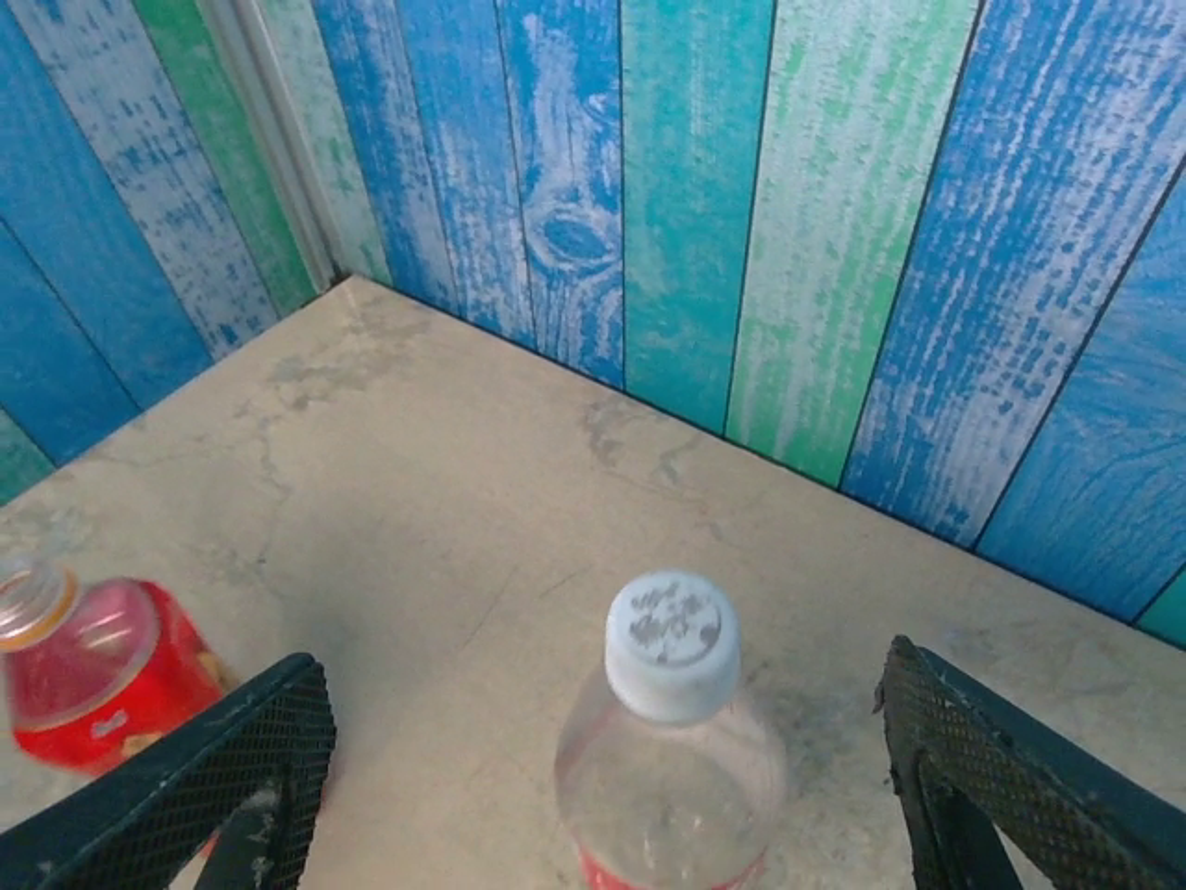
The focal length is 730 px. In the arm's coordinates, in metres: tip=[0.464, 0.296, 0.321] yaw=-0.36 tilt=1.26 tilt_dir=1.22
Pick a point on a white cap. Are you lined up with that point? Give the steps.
White cap: at (671, 642)
Where the gripper would land if lowered straight down: below the image
Error right in the image: about 0.011 m
Error up in the image: about 0.035 m
Image right, in the arm's axes = (cos(yaw), sin(yaw)) = (cos(-0.36), sin(-0.36)) = (0.936, -0.352)
Image up, in the arm's axes = (-sin(yaw), cos(yaw)) = (0.352, 0.936)
Move = error right * image right + error up * image up = 0.011 * (0.936, -0.352) + 0.035 * (0.352, 0.936) = (0.023, 0.029) m
Goal = tip + move = (0.464, 0.296) + (0.023, 0.029) = (0.487, 0.325) m
Distance to move = sqrt(0.023^2 + 0.029^2) = 0.037 m
Lined up (within 0.02 m)? 0.037 >= 0.02, so no
